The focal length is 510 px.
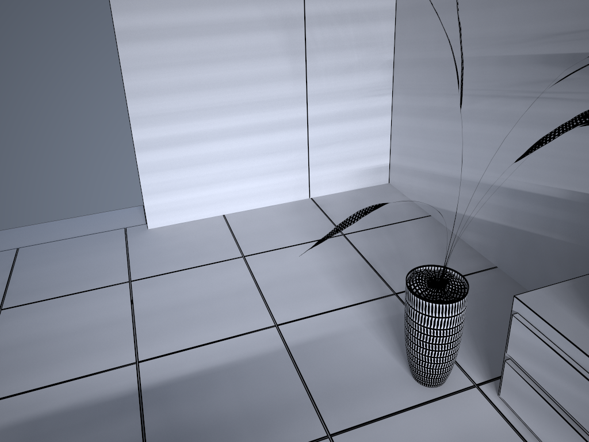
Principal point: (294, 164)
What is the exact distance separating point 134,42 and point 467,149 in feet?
6.12

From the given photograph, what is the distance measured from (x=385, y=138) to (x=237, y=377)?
1975mm

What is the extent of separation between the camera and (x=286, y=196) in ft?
11.0

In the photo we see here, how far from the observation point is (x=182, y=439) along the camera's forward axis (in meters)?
1.75

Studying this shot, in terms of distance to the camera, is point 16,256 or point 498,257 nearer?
point 498,257

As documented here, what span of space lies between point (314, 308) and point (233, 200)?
1.09 metres

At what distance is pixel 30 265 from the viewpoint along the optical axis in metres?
2.79

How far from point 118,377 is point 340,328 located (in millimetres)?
938

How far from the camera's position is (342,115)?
10.8 feet

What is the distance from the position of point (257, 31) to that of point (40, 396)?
81.3 inches

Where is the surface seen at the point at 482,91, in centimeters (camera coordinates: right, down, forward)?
(93, -36, 251)

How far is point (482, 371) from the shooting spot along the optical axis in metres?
1.98

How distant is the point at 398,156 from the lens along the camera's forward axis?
342 cm

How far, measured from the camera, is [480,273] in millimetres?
2574

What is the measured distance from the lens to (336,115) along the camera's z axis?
3275mm

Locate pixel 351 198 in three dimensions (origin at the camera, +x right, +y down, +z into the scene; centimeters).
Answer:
(38, 23, 341)

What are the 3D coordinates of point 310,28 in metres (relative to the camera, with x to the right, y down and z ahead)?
(0.10, -0.81, 3.01)

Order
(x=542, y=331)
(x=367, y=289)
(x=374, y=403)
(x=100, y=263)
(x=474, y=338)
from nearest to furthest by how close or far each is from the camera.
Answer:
(x=542, y=331) → (x=374, y=403) → (x=474, y=338) → (x=367, y=289) → (x=100, y=263)

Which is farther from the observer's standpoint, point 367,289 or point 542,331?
point 367,289

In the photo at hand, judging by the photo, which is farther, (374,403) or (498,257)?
(498,257)

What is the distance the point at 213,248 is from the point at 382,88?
149 centimetres

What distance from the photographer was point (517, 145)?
2.34 meters

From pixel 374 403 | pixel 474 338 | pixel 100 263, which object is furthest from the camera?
pixel 100 263
